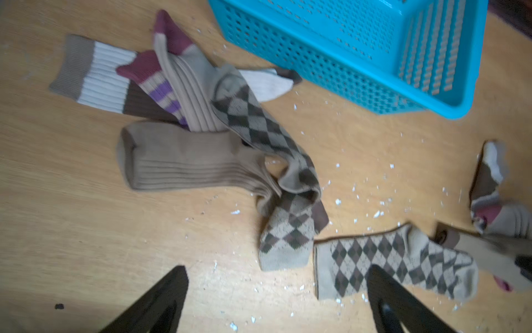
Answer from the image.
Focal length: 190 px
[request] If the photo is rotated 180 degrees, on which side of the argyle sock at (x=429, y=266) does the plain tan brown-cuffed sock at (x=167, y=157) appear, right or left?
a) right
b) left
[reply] a
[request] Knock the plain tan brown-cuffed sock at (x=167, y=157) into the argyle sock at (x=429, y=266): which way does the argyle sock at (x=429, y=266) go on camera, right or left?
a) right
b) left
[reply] a
